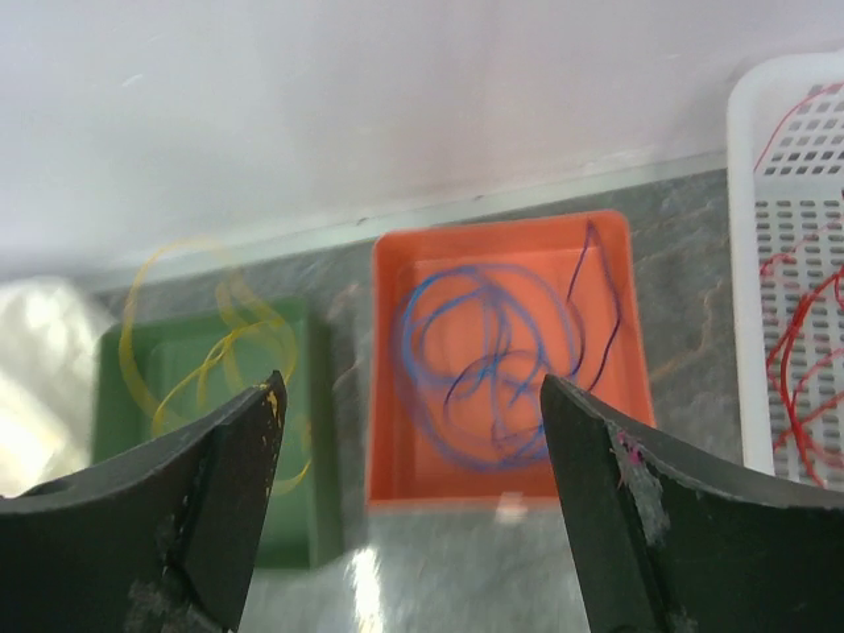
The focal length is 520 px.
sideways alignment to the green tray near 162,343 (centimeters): left by 22.5
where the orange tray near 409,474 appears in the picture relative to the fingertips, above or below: below
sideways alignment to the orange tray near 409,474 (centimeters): left by 0.5
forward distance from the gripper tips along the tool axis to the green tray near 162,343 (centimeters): 20.0
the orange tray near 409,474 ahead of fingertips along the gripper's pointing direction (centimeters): 8.4
